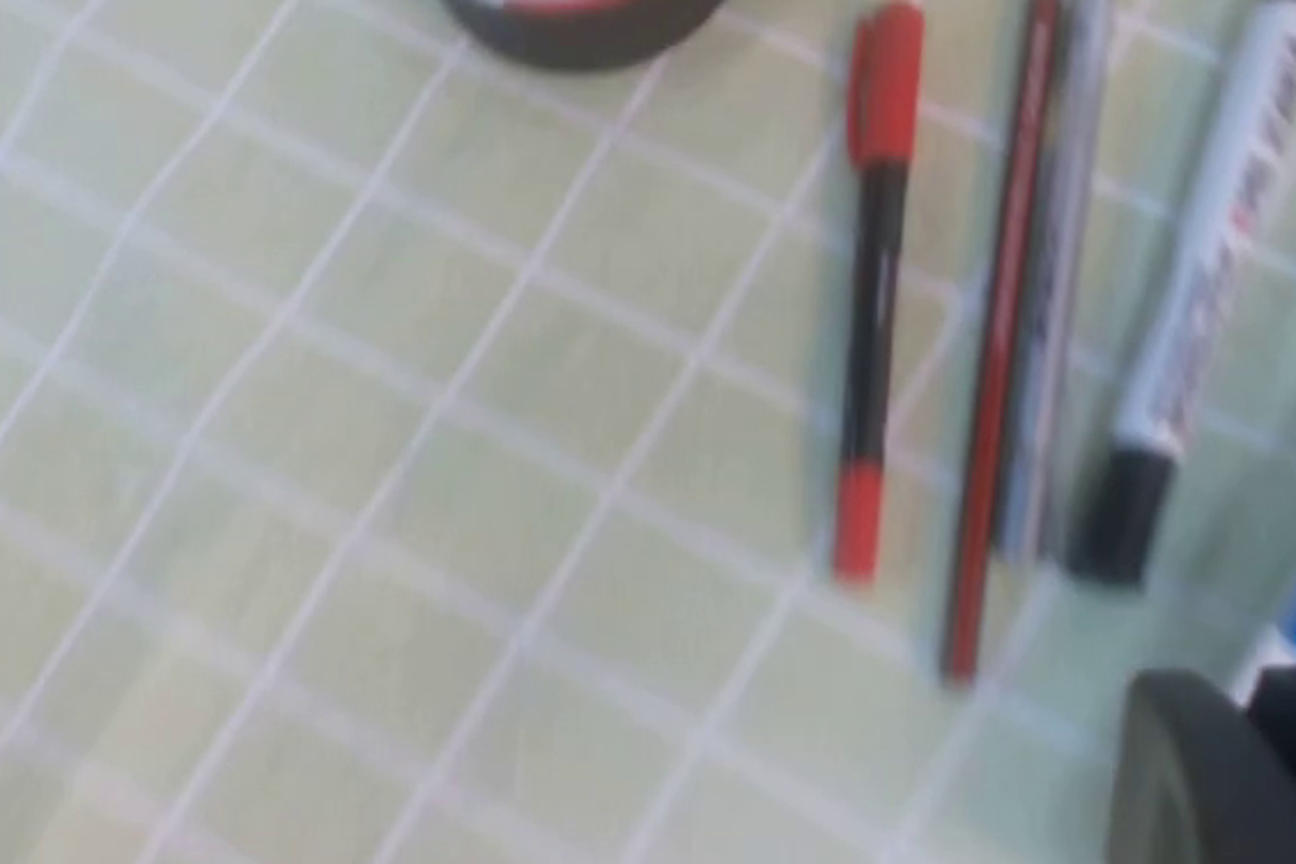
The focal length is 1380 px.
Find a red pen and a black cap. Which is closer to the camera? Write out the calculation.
Red pen: at (892, 40), depth ≈ 33.3 cm
Black cap: at (1122, 522), depth ≈ 29.8 cm
Compare the depths: 29.8 < 33.3
Answer: black cap
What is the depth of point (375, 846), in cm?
31.1
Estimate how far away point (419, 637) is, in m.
0.32
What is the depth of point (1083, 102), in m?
0.32
